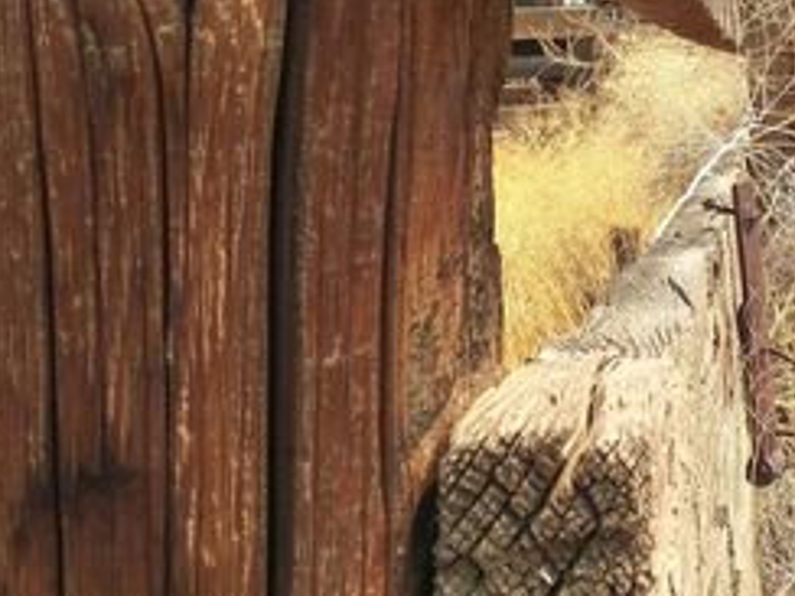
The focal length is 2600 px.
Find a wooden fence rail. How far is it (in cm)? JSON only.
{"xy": [617, 441], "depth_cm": 253.5}
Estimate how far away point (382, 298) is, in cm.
250.0
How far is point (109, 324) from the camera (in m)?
2.470
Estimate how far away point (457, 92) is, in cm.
252.9
